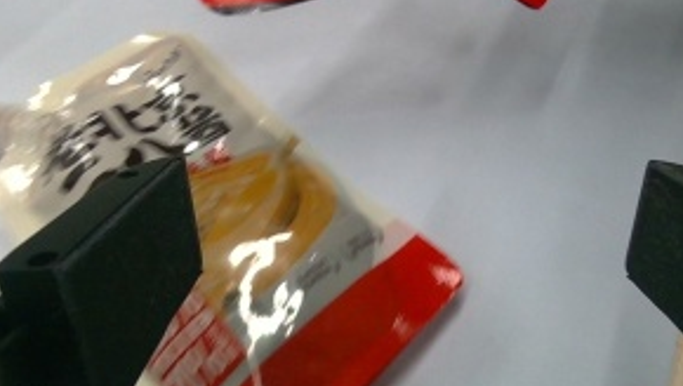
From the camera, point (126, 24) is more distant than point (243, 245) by 8.7 centimeters.
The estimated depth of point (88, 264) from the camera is 7.0 centimeters.
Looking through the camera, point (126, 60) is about 20.6 centimeters away.
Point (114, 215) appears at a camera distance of 7.8 centimeters.
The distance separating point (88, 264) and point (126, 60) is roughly 15.8 centimeters.
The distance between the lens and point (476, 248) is 16.7 centimeters.
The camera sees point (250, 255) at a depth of 14.6 centimeters.
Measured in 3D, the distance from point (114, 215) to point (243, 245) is 7.1 centimeters.
